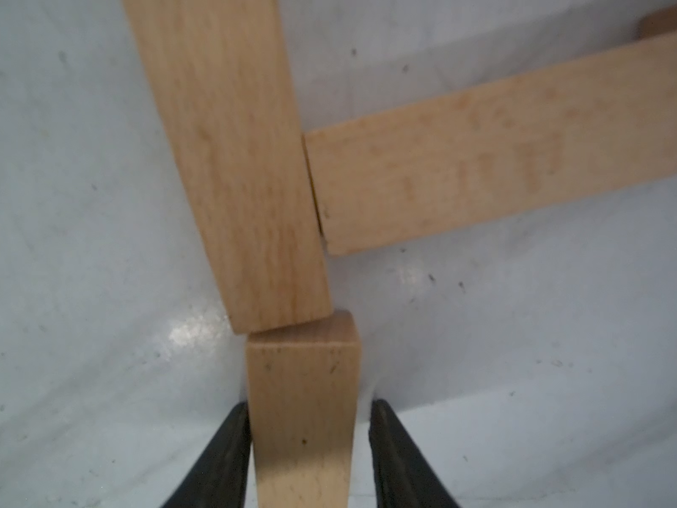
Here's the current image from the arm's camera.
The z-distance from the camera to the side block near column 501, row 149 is 5.9 centimetres.
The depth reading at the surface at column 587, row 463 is 12.0 centimetres.
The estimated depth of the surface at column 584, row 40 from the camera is 6.6 centimetres.
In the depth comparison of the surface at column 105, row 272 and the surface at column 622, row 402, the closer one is the surface at column 105, row 272.
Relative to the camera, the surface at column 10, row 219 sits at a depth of 6.2 centimetres.
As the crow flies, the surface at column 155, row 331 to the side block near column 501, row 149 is 9.5 centimetres.
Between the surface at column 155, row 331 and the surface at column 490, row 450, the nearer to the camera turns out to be the surface at column 155, row 331.
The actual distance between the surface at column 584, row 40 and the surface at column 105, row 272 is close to 12.3 centimetres.
